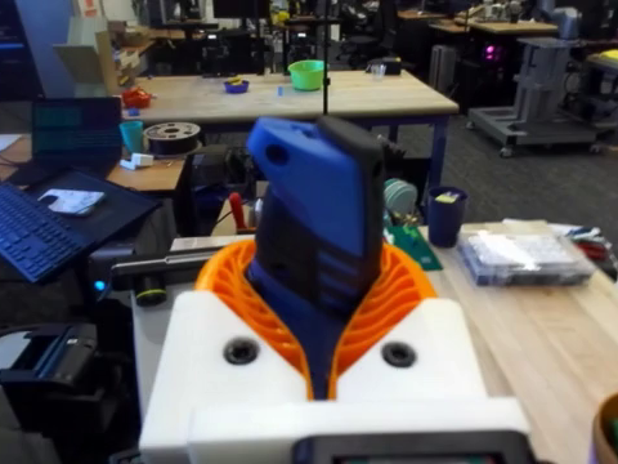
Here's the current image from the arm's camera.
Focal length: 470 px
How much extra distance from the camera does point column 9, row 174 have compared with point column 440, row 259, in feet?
2.2 feet
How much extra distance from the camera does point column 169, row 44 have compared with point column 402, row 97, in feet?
5.2 feet
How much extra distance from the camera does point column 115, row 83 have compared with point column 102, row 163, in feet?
2.6 feet
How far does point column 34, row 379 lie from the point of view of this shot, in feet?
1.2 feet
